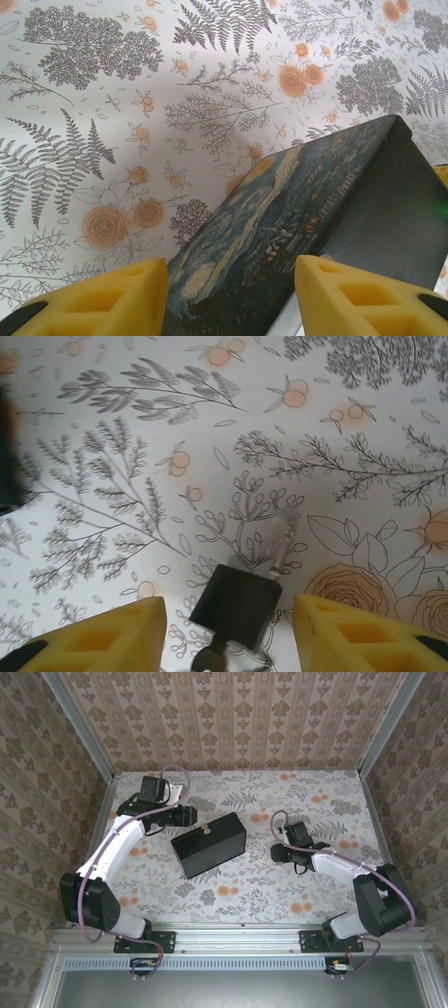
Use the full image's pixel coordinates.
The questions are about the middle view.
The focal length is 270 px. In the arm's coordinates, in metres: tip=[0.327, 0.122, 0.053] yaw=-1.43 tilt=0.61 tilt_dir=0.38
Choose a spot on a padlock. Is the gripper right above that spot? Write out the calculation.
Padlock: pixel (236, 606)
Where the gripper would land: (235, 599)
Error right in the image ~ 0.001 m
Error up in the image ~ -0.002 m
Image right, in the arm's axes = (cos(yaw), sin(yaw)) = (cos(-1.43), sin(-1.43)) = (0.140, -0.990)
Image up, in the arm's axes = (-sin(yaw), cos(yaw)) = (0.990, 0.140)
Move = error right * image right + error up * image up = 0.001 * (0.140, -0.990) + (-0.002) * (0.990, 0.140) = (-0.002, -0.001) m
Target = tip + move = (0.327, 0.122) + (-0.002, -0.001) = (0.325, 0.121) m
Length of the move = sqrt((-0.002)**2 + (-0.001)**2) = 0.002 m
Lined up (within 0.02 m)? 0.002 < 0.02, so yes
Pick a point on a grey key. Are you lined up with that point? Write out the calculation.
Grey key: pixel (209, 659)
Where the gripper would land: (235, 599)
Error right in the image ~ -0.013 m
Error up in the image ~ -0.026 m
Image right, in the arm's axes = (cos(yaw), sin(yaw)) = (cos(-1.43), sin(-1.43)) = (0.140, -0.990)
Image up, in the arm's axes = (-sin(yaw), cos(yaw)) = (0.990, 0.140)
Move = error right * image right + error up * image up = -0.013 * (0.140, -0.990) + (-0.026) * (0.990, 0.140) = (-0.028, 0.009) m
Target = tip + move = (0.327, 0.122) + (-0.028, 0.009) = (0.299, 0.131) m
Length of the move = sqrt((-0.028)**2 + 0.009**2) = 0.029 m
Lined up (within 0.02 m)? 0.029 >= 0.02, so no
